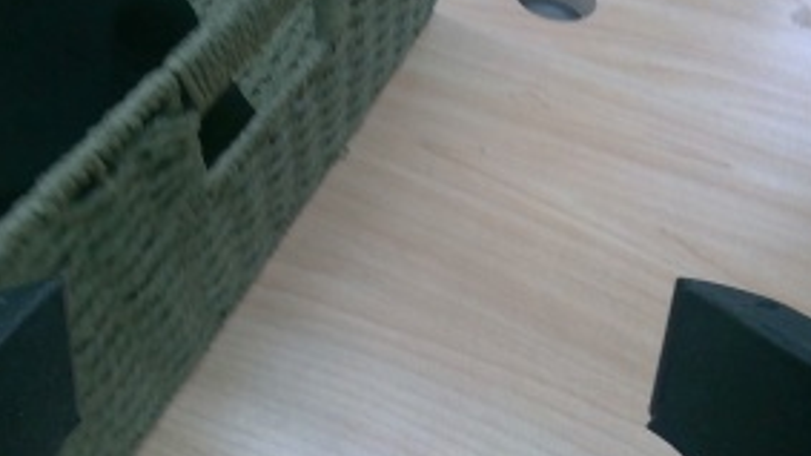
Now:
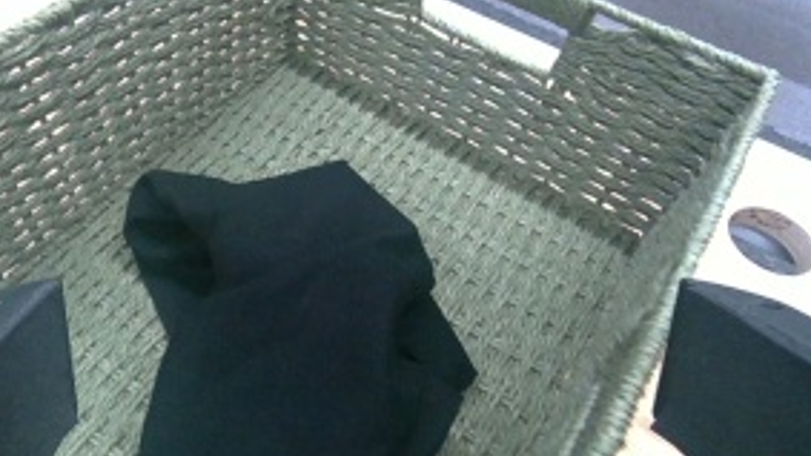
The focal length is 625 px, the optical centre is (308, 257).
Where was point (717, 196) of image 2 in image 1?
out of view
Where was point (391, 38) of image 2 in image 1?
out of view
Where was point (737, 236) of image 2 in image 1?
out of view
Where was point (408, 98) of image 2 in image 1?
out of view
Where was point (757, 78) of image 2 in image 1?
out of view
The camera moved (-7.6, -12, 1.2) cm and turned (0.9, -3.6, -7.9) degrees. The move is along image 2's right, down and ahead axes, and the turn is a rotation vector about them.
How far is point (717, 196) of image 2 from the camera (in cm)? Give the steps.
In image 1: out of view, so can't triangulate
Depth by eye ≈ 21.5 cm
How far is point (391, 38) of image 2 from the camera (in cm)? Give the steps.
In image 1: out of view, so can't triangulate
Depth by eye ≈ 36.6 cm
